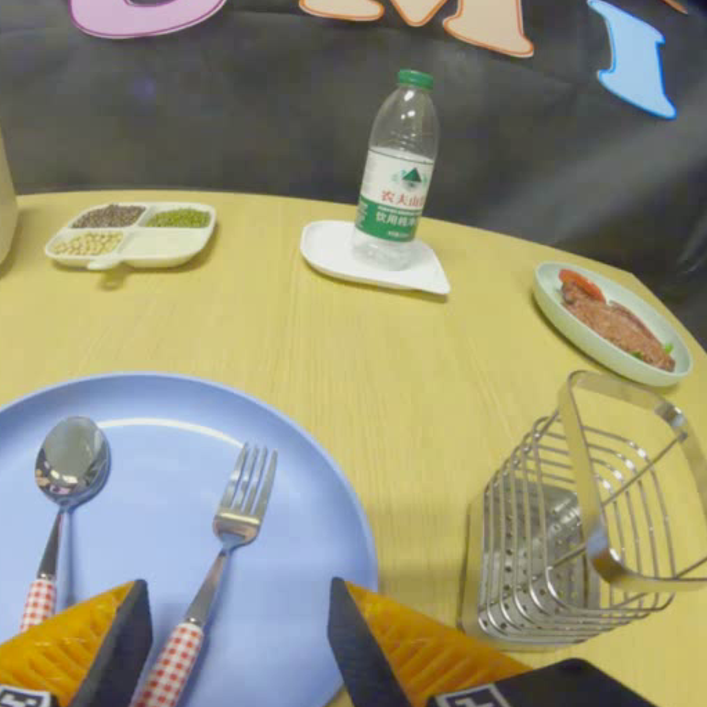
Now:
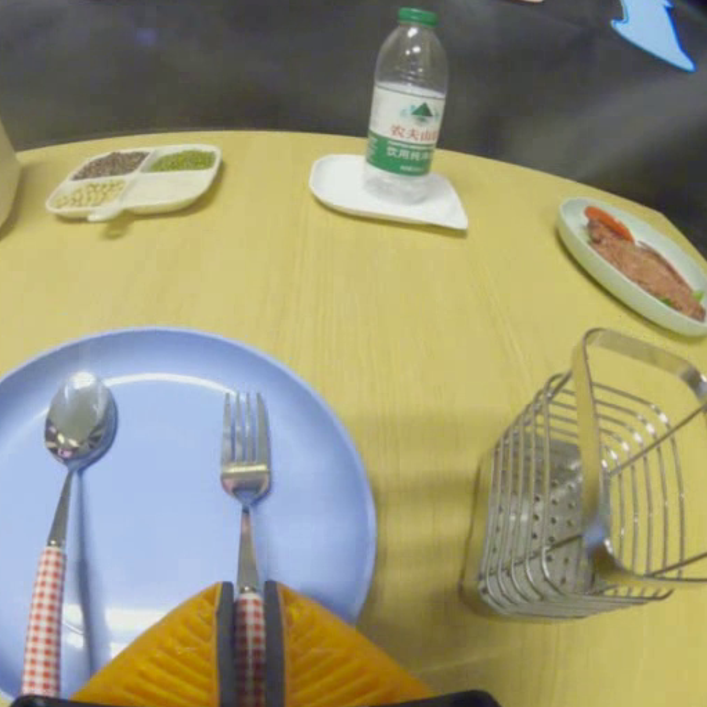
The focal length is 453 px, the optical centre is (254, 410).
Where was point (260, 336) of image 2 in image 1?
[253, 389]
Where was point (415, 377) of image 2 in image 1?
[402, 430]
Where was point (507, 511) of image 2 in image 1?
[501, 553]
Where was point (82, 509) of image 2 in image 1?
[72, 547]
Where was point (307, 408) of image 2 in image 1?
[303, 455]
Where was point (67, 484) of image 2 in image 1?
[58, 522]
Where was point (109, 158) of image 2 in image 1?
[108, 210]
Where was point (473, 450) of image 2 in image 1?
[461, 500]
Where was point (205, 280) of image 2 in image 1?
[199, 333]
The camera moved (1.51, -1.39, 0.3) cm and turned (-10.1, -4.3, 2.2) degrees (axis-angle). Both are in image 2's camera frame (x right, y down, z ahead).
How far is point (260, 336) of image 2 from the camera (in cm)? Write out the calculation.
Match in image 1: (253, 389)
Lens distortion: too large to triangulate
Depth ≈ 28.1 cm
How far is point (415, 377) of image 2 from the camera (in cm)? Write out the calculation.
Match in image 1: (402, 430)
Lens distortion: too large to triangulate
Depth ≈ 26.2 cm
